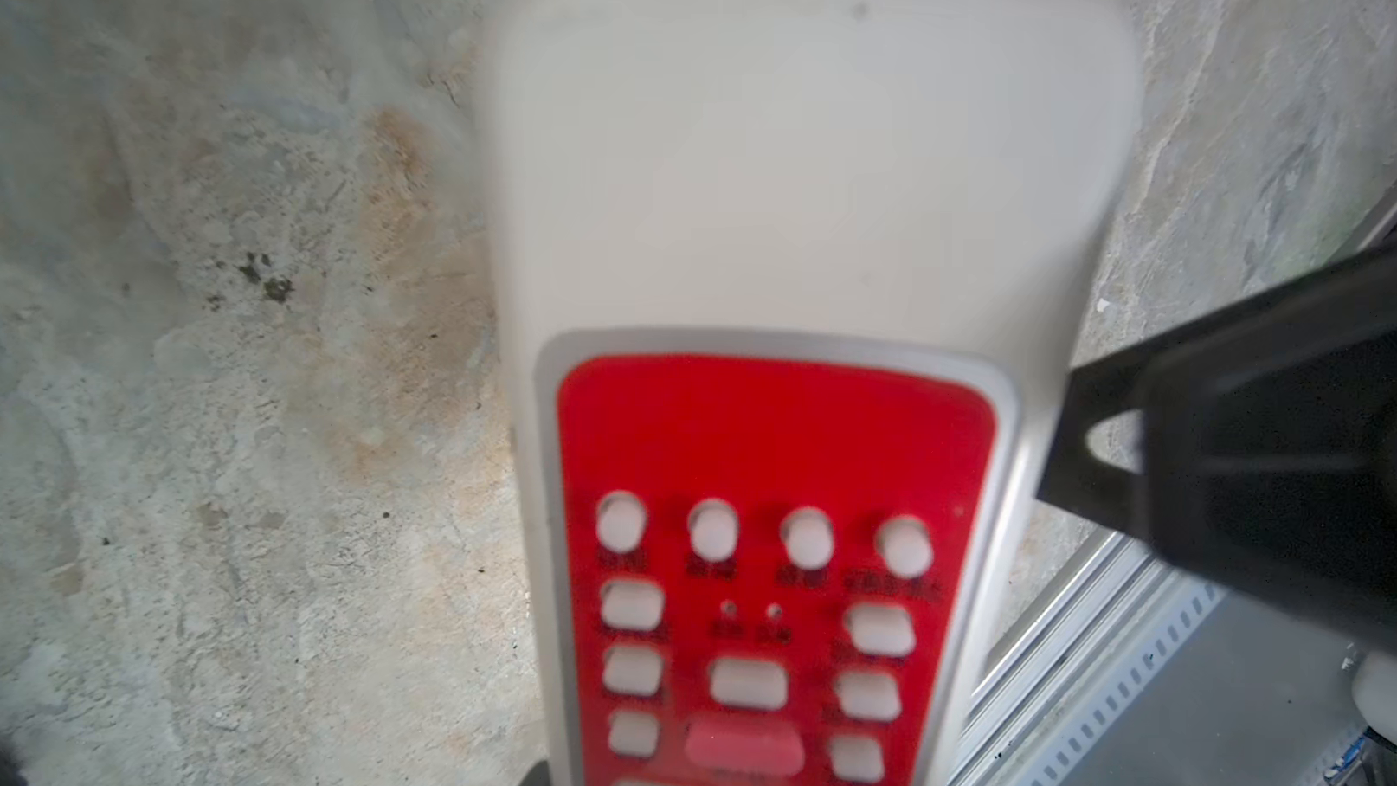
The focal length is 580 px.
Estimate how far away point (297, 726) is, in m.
0.182
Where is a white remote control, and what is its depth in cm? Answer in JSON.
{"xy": [807, 143], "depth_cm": 4.6}
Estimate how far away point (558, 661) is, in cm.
6.6
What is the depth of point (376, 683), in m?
0.187
